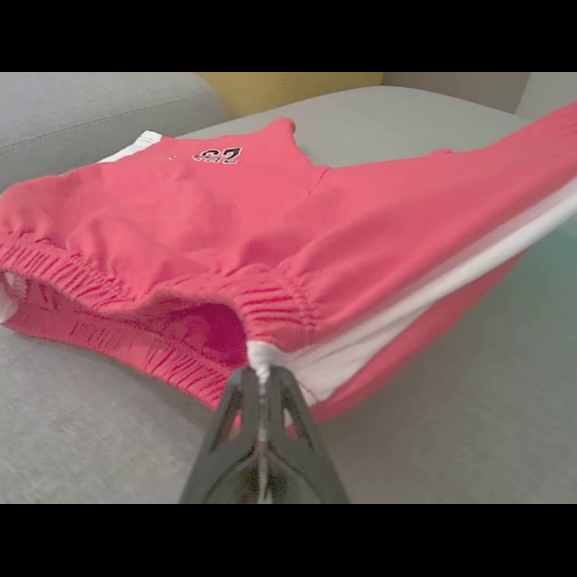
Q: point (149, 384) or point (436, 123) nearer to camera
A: Point (149, 384)
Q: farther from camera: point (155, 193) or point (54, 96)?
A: Point (54, 96)
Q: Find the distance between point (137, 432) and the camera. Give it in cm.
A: 17.8 cm
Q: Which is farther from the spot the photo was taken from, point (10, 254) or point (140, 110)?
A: Point (140, 110)
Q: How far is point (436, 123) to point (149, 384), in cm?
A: 44.7 cm
